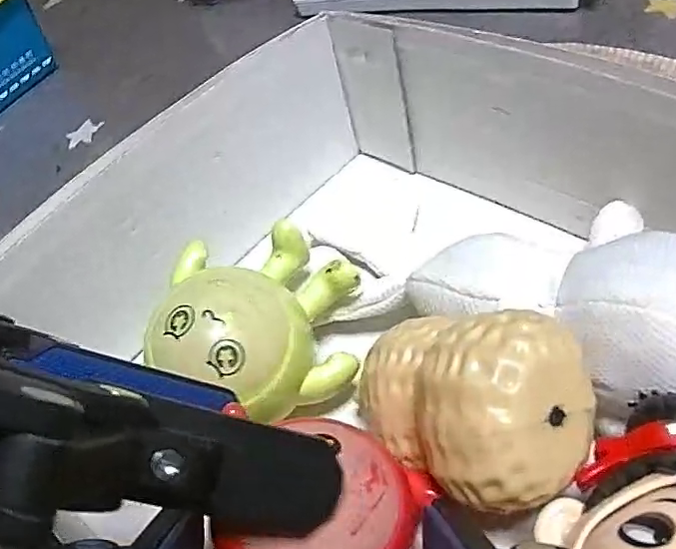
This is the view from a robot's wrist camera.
Prompt: Does pixel (407,496) fall at a range of less than 30 centimetres from the camera?
Response: Yes.

Prompt: How far is pixel (171,89) from where the picture was taken? Round it.
Response: 38 centimetres.

Prompt: How far does the camera sit from pixel (488,236)? Round it.
Response: 20 centimetres.

Prompt: How far from the camera would you say pixel (665,533) is? Round it.
Response: 12 centimetres.

Prompt: what is distance of pixel (613,405) to the camera
Round it.
Response: 16 centimetres.

